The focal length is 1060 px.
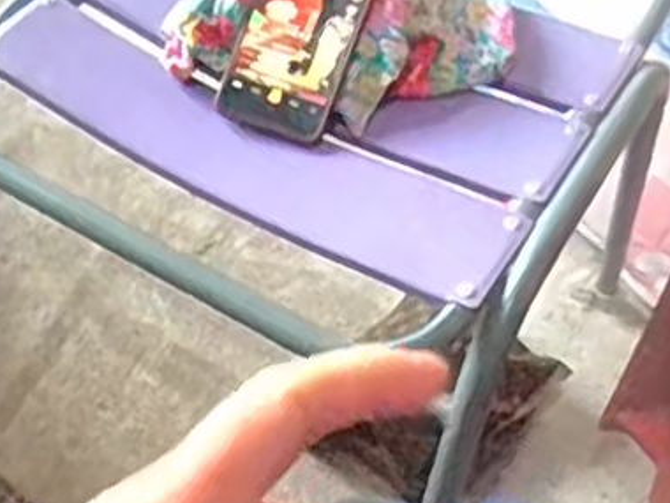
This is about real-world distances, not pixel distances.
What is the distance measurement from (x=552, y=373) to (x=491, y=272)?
443 millimetres

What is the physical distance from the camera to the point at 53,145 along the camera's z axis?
1268mm

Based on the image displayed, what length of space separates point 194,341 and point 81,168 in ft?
0.946

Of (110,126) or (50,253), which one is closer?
(110,126)

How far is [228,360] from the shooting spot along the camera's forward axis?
3.561 ft

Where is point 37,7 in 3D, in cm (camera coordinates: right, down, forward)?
(-21.6, -17.7, 76.8)

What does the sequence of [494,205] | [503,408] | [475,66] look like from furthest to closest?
[503,408] → [475,66] → [494,205]

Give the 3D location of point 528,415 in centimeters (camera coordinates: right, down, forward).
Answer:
(18.8, 16.0, 103.6)

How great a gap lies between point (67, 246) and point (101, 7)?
15.89 inches

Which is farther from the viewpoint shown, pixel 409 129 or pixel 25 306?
pixel 25 306

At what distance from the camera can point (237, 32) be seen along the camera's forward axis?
2.342ft

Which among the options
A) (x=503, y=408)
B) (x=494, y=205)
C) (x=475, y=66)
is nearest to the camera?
(x=494, y=205)

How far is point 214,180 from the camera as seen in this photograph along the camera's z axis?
0.709 metres

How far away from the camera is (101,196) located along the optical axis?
122.1cm

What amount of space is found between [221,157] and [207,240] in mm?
470

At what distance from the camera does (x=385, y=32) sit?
0.706 meters

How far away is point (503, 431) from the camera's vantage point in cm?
100.2

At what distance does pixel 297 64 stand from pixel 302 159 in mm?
64

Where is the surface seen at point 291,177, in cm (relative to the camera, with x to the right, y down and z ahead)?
(-2.9, -4.9, 70.1)

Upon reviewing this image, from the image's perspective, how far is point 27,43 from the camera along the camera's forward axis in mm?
748

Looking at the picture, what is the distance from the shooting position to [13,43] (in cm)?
74.2

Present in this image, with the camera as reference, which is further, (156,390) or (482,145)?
(156,390)

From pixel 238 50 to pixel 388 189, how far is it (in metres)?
0.141
